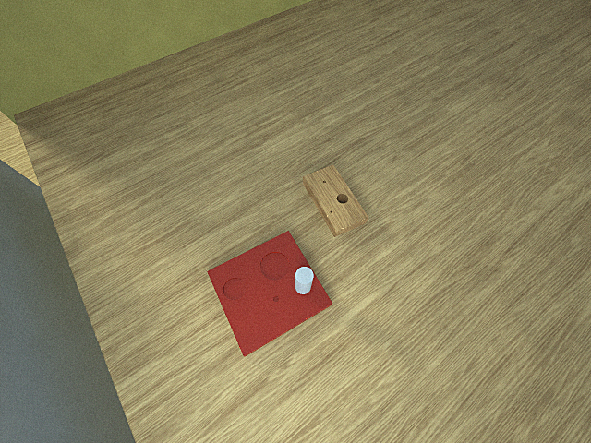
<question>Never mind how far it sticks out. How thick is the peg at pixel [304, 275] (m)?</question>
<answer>0.023</answer>
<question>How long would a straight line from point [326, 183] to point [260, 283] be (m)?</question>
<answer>0.204</answer>
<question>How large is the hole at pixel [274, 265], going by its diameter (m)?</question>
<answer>0.045</answer>
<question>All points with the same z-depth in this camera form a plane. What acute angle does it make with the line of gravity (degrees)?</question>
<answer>63</answer>
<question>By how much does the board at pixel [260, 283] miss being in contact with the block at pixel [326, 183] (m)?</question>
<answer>0.063</answer>
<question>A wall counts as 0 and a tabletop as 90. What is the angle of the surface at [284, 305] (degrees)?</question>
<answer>90</answer>
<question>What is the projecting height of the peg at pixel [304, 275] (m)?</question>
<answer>0.058</answer>
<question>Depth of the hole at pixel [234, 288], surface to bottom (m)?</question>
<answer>0.003</answer>
